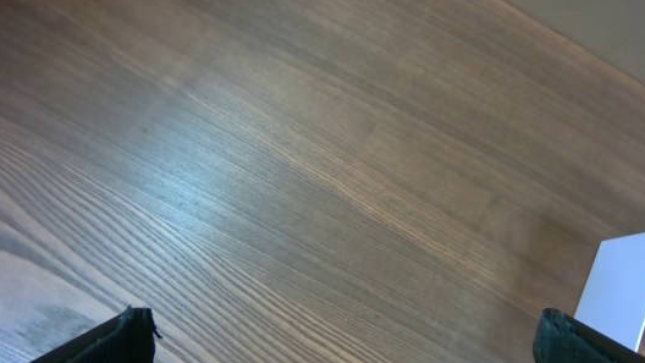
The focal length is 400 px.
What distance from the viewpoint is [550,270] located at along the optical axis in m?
0.44

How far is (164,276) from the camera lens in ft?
1.29

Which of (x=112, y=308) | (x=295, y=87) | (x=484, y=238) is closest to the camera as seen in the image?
(x=112, y=308)

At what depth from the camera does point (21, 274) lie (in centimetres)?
38.1

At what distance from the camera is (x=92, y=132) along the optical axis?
0.43m

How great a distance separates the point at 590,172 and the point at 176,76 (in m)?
0.52

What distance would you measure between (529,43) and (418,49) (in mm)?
168

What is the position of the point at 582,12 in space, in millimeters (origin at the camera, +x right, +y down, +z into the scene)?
(351, -228, 513)

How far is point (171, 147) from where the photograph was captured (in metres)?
0.43

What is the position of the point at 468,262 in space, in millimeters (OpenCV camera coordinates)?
(163, 90, 431)

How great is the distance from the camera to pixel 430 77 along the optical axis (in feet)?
1.64

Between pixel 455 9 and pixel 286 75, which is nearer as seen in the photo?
pixel 286 75

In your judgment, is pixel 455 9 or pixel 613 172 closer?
pixel 613 172

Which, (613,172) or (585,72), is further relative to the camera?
(585,72)

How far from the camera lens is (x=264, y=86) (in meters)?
0.47

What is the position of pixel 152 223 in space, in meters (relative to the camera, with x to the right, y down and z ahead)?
(-0.170, 0.042, 0.407)

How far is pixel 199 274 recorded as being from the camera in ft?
1.30

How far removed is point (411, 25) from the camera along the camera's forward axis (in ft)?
1.72

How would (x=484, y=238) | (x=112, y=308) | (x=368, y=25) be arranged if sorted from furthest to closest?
(x=368, y=25) > (x=484, y=238) > (x=112, y=308)

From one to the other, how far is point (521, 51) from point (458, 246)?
0.30 meters

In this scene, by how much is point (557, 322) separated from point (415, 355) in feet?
1.14

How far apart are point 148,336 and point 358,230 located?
34.2 centimetres

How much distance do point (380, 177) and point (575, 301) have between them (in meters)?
0.27
